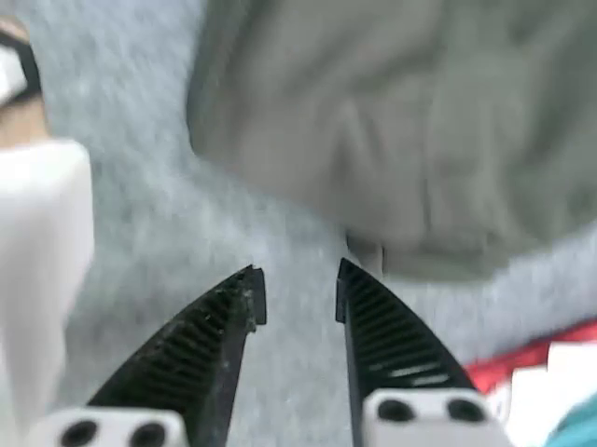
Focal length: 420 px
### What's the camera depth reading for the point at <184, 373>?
8.9 centimetres

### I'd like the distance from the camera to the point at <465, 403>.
7.8 centimetres

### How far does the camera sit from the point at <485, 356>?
24.7 centimetres

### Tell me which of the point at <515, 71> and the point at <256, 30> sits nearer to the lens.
The point at <256, 30>

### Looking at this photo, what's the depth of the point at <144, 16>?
13.8 centimetres

